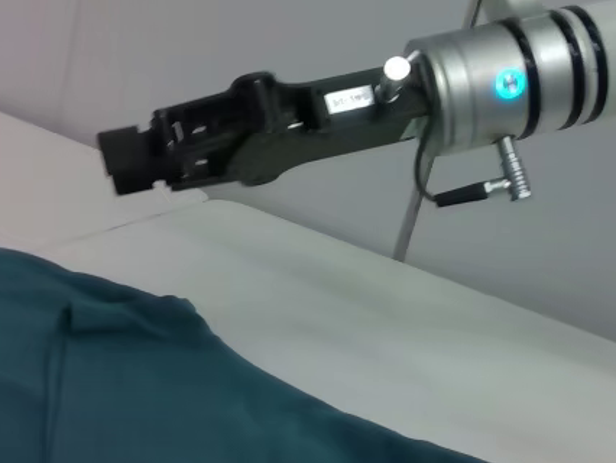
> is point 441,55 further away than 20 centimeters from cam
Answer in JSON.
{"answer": true}
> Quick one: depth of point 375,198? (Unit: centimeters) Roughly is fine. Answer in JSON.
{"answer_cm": 80}
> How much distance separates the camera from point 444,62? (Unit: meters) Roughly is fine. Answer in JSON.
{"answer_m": 0.43}
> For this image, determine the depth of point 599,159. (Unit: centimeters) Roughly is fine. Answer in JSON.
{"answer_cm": 72}
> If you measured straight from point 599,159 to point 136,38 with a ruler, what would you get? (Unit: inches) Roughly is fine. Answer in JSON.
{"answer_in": 18}
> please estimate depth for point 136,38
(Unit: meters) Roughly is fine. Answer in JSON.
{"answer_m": 0.86}
